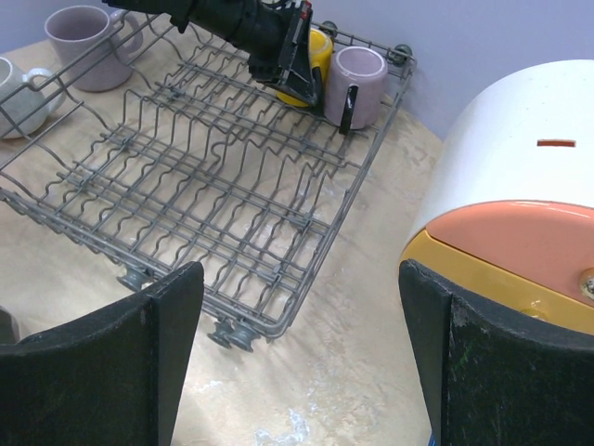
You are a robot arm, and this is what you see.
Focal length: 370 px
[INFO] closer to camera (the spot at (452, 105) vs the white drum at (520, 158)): the white drum at (520, 158)
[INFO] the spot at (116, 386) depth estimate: 80 millimetres
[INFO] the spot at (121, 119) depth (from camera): 555 millimetres
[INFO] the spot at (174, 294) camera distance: 116 millimetres
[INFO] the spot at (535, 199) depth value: 225 millimetres
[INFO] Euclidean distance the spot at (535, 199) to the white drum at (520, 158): 43 millimetres
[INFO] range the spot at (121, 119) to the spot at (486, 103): 504 millimetres
